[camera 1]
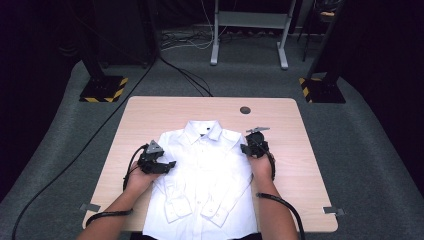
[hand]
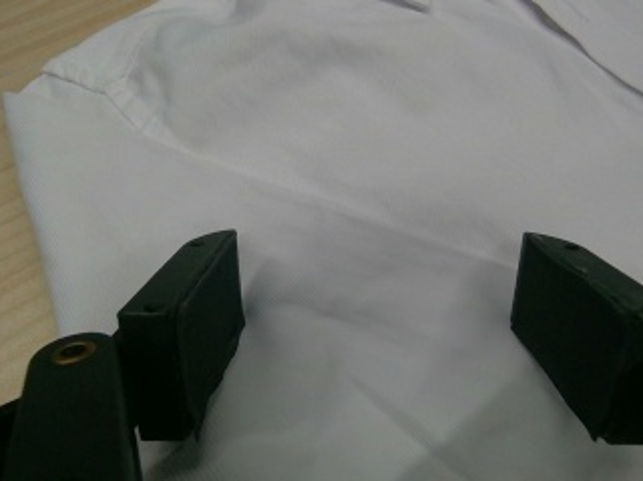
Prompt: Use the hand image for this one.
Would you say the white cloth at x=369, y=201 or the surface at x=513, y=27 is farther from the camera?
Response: surface at x=513, y=27

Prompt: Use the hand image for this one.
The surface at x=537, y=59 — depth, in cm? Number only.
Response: 15.2

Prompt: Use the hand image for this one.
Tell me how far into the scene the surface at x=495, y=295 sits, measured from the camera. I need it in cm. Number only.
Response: 9.3

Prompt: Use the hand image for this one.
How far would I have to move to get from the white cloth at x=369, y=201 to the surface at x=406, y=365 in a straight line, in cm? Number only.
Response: 4.9

